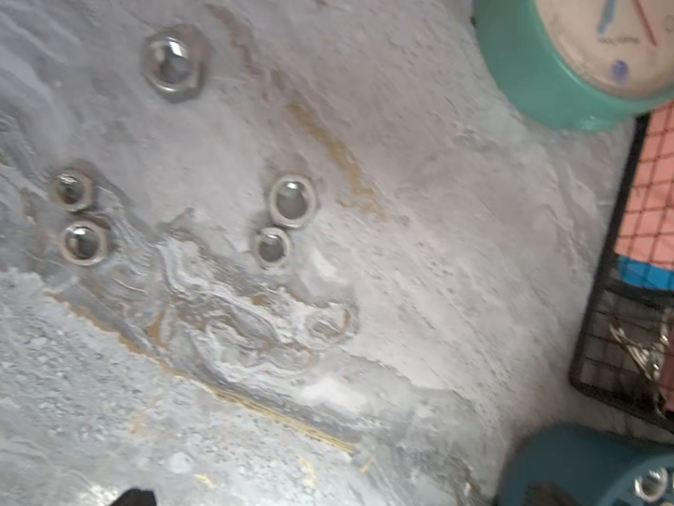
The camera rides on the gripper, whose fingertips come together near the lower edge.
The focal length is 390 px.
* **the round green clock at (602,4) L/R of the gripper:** right
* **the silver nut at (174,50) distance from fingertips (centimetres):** 18
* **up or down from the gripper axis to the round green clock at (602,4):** up
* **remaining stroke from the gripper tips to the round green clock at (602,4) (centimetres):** 16
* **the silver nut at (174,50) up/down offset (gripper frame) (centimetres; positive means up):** 9
